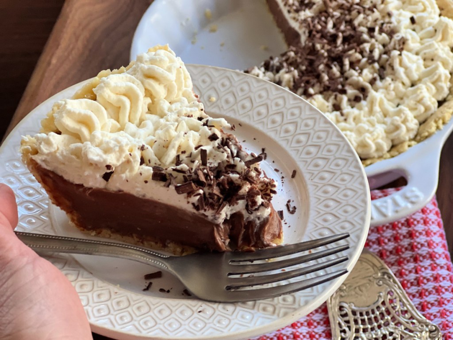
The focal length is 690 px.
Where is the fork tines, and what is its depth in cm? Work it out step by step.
Location: (282, 268)
Opposite edges: (227, 281), (347, 247)
Size in pixels = sqrt((347 - 227)^2 + (281 - 247)^2) = 125 px
True size: about 5.3 cm
Distance from the camera = focal length * true size / size in pixels = 690 * 5.3 / 125 = 29.3 cm
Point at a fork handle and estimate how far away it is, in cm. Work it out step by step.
Location: (90, 247)
Opposite edges: (17, 237), (170, 257)
Size in pixels = sqrt((170 - 17)^2 + (257 - 237)^2) = 154 px
True size: about 6.8 cm
Distance from the camera = focal length * true size / size in pixels = 690 * 6.8 / 154 = 30.5 cm
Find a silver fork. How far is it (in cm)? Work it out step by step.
Location: (217, 265)
Opposite edges: (17, 235), (343, 274)
Size in pixels = sqrt((343 - 17)^2 + (274 - 235)^2) = 328 px
True size: about 14.2 cm
Distance from the camera = focal length * true size / size in pixels = 690 * 14.2 / 328 = 29.9 cm
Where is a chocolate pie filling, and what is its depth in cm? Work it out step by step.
Location: (153, 218)
Opposite edges: (34, 172), (280, 238)
Size in pixels = sqrt((280 - 34)^2 + (238 - 172)^2) = 255 px
True size: about 11.7 cm
Distance from the camera = focal length * true size / size in pixels = 690 * 11.7 / 255 = 31.7 cm
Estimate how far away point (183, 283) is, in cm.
29.6
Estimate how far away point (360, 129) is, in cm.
39.9
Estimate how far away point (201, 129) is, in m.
0.310
